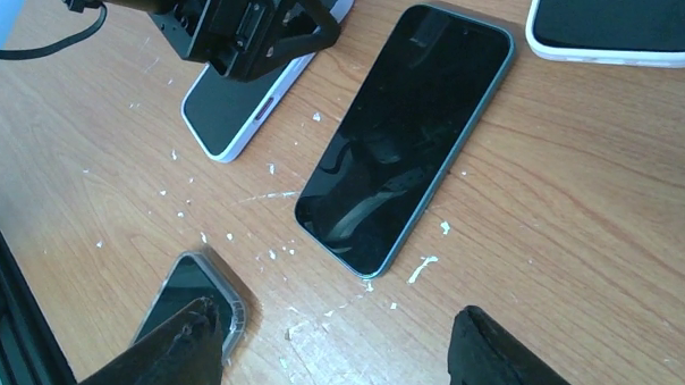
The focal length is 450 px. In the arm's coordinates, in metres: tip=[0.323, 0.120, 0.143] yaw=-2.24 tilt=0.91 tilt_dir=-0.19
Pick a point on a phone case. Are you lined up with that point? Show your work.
Phone case: at (268, 102)
Spot straight below the gripper: (491, 309)
Offset right in the picture ≈ -0.130 m
Offset up in the picture ≈ 0.132 m
Picture right, in the arm's axes = (cos(yaw), sin(yaw)) = (cos(-2.24), sin(-2.24)) = (-0.620, -0.784)
Picture up, in the arm's axes = (-sin(yaw), cos(yaw)) = (0.784, -0.620)
Move = offset right × picture right + offset up × picture up = -0.130 × (-0.620, -0.784) + 0.132 × (0.784, -0.620) = (0.184, 0.020) m
Target = tip + move = (0.323, 0.120) + (0.184, 0.020) = (0.507, 0.140) m
Distance to move = √(0.184² + 0.020²) = 0.185 m
Lined up (within 0.02 m)? 0.185 ≥ 0.02, so no
